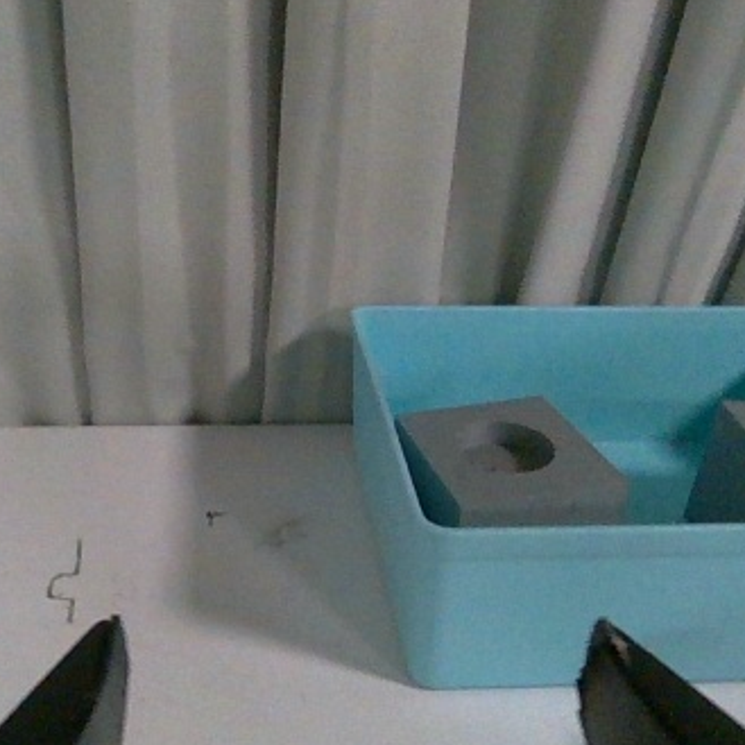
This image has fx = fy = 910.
### How far is the blue box at <730, 601> laterally from where the fingertips are in centimetres? A rough figure will do.
right by 20 cm

### how much further does the gripper need to advance to be level with the blue box at <730, 601>
Measure in centimetres. A rough figure will do.
around 23 cm

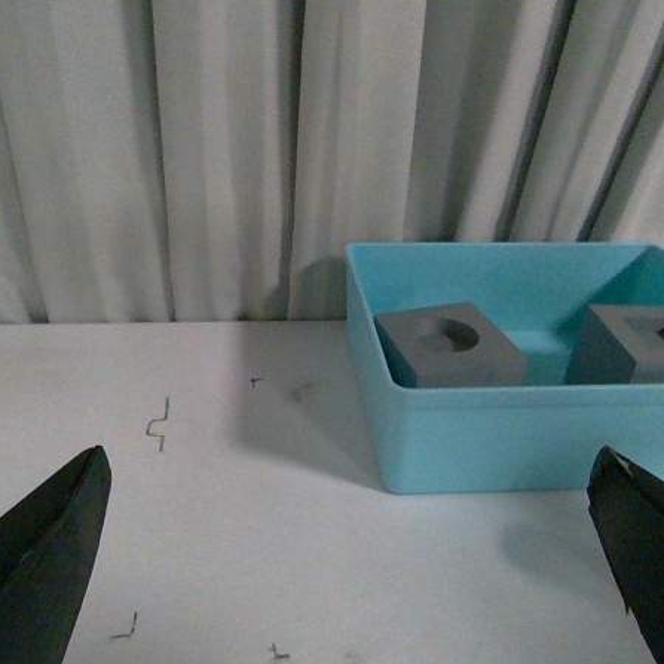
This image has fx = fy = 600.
### How far is the cube at <629, 343> laterally from where the fingertips are in centimetres? A rough figure will do.
right by 26 cm

### how much further does the gripper need to advance to be level with the cube at <629, 343>
Measure in centimetres. A rough figure will do.
around 31 cm

